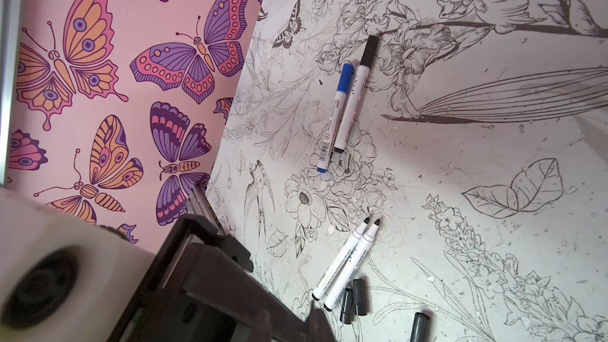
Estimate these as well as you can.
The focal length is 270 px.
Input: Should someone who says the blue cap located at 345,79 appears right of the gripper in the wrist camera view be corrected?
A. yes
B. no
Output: B.
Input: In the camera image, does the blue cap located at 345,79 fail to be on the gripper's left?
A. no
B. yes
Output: B.
